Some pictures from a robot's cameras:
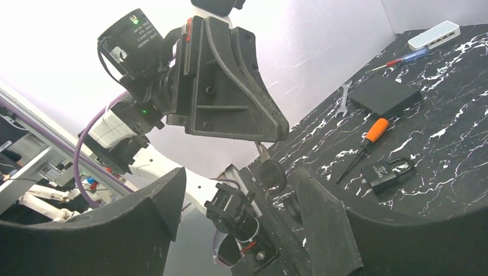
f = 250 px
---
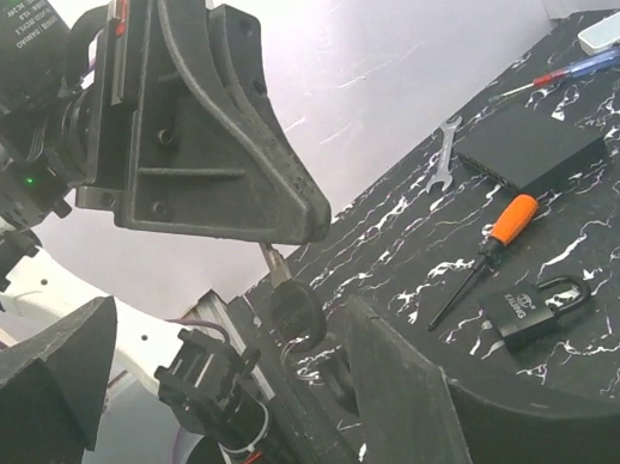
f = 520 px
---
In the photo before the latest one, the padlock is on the right.
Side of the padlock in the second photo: right.
